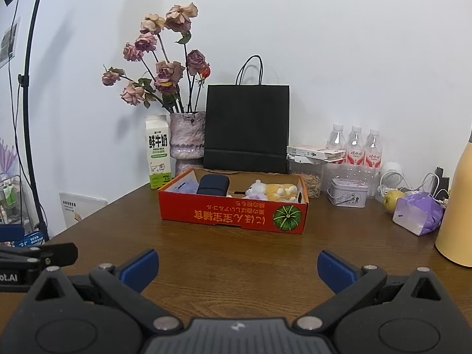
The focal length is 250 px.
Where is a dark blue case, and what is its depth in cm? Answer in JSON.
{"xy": [213, 185], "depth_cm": 58.5}
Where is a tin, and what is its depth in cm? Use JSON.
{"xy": [348, 192], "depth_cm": 64.0}
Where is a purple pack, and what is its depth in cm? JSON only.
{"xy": [417, 213], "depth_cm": 47.6}
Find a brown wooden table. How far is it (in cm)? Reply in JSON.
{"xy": [238, 252], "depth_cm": 43.2}
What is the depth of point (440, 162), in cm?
64.5
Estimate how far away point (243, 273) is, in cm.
37.4
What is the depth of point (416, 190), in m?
0.68
